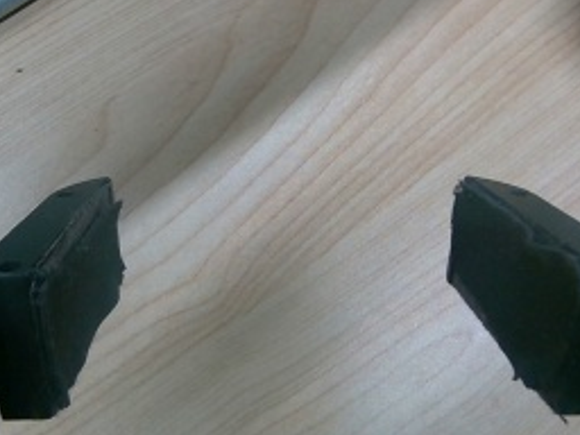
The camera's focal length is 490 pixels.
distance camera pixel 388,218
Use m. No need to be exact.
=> About 0.17m from the camera.
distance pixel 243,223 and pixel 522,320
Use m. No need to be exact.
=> Close to 0.09m.
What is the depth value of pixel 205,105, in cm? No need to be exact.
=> Roughly 17cm from the viewpoint.
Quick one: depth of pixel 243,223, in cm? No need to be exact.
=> It's 16cm away.
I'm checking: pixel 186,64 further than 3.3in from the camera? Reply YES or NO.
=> YES
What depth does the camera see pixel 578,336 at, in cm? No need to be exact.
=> Roughly 7cm.
